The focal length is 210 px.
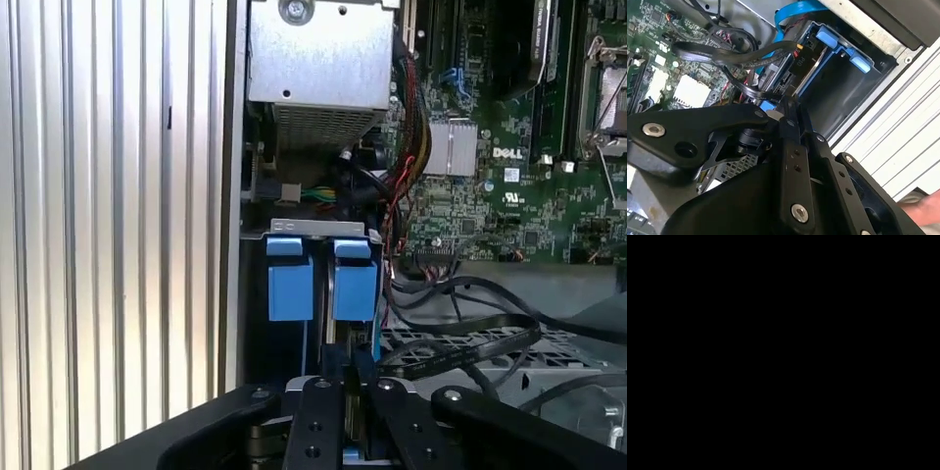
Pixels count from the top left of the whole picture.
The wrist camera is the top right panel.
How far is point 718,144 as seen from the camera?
0.311 ft

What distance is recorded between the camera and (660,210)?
0.063 meters

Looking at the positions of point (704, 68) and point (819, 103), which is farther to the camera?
point (704, 68)

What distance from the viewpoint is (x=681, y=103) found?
0.330m

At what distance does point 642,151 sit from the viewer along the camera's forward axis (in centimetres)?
6.4

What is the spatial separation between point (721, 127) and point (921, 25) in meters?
0.139

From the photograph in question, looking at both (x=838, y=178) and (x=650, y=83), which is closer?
(x=838, y=178)

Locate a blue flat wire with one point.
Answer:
[791, 14]

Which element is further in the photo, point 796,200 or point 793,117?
point 793,117

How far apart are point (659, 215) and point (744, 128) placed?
5.0 centimetres

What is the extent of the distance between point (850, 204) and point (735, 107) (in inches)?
2.72

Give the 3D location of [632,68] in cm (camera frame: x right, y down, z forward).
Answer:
(-21.1, -6.8, 29.2)

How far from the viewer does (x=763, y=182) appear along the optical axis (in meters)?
0.081

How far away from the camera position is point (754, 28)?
0.291 metres

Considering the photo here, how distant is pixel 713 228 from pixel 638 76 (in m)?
0.332

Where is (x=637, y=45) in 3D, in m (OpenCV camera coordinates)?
(-0.208, -0.103, 0.299)

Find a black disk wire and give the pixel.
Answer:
(749, 88)

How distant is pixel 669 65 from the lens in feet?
1.013

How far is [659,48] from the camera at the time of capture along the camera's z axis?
299 mm
